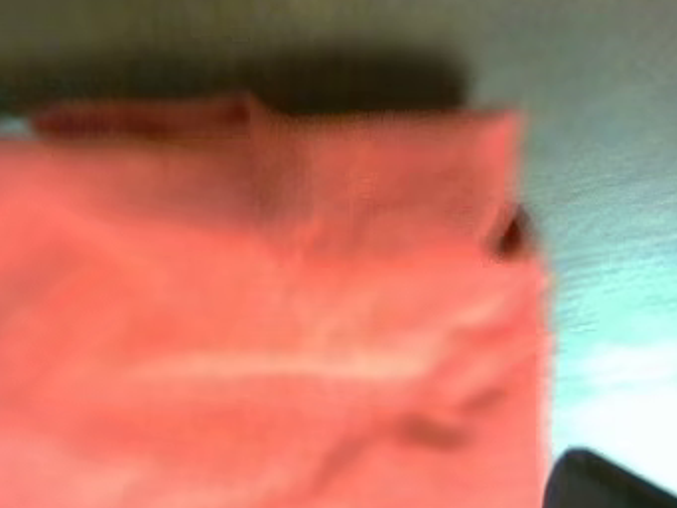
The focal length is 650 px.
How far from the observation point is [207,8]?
154 mm

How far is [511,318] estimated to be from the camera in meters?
0.184

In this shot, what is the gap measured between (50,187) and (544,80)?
0.128m

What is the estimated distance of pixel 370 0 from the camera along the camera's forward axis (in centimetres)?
15.6

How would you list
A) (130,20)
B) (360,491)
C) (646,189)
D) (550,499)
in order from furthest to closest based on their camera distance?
1. (360,491)
2. (646,189)
3. (130,20)
4. (550,499)

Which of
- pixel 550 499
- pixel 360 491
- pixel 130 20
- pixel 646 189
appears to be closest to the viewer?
pixel 550 499

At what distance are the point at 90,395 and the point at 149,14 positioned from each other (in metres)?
0.111

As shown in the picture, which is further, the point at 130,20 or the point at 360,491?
the point at 360,491

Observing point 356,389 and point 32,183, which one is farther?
point 356,389

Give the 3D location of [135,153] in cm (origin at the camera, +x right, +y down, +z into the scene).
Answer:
(-5.2, -2.6, 16.0)

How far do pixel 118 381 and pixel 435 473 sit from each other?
0.099 metres

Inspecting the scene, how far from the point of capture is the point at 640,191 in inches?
6.89

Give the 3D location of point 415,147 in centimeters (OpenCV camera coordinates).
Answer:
(1.9, -2.7, 16.4)

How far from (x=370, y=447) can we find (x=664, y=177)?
0.354 ft

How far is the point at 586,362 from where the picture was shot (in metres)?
0.193

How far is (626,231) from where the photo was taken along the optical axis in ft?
0.587

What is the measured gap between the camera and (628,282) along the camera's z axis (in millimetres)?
184

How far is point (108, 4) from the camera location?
0.152m

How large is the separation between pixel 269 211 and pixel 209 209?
16mm

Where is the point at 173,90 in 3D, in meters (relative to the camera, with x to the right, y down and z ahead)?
(-0.042, -0.042, 0.161)

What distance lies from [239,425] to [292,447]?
0.70 inches

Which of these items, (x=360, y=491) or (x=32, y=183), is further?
(x=360, y=491)

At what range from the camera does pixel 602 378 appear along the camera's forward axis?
0.195m
